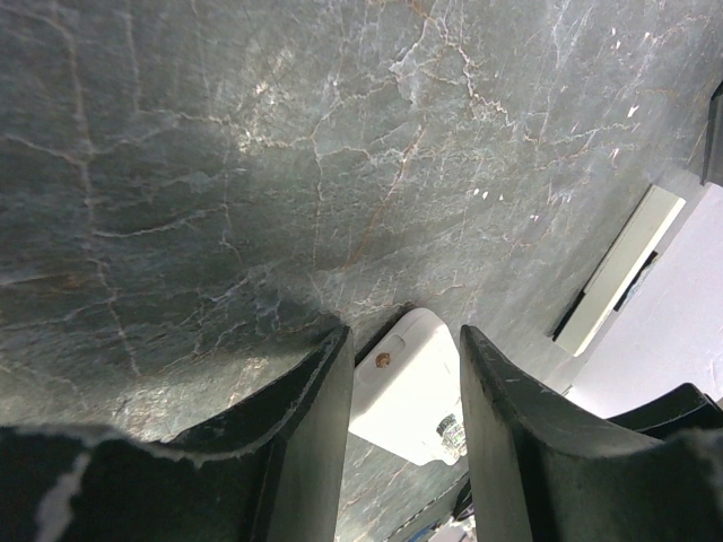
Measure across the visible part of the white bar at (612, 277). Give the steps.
Physical size ≈ 14.8 cm
Endpoints: (565, 349), (669, 193)
Apparent size = √((669 − 565)² + (349 − 193)²) = 187 px
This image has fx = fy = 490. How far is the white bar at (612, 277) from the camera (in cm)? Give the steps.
Distance from the camera = focal length × physical size ÷ apparent size = 490 × 14.8 ÷ 187 = 38.8 cm
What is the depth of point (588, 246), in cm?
33.1
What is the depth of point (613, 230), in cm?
36.6
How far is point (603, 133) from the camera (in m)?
0.22
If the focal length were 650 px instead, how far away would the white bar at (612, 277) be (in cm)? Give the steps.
Distance from the camera = focal length × physical size ÷ apparent size = 650 × 14.8 ÷ 187 = 51.4 cm
